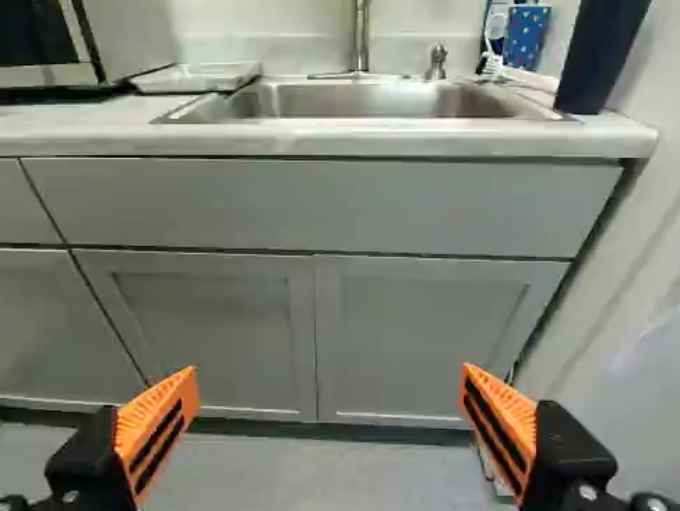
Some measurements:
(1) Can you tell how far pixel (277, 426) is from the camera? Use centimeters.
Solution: About 93.1 cm.
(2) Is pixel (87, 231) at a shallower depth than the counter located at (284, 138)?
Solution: no
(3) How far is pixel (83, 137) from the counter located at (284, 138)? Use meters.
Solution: Somewhere around 0.302 m.
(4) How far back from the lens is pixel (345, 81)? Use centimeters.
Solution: Depth: 89.7 cm.
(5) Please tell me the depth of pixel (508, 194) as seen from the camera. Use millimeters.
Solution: That's 541 mm.
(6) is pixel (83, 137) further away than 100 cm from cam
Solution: no
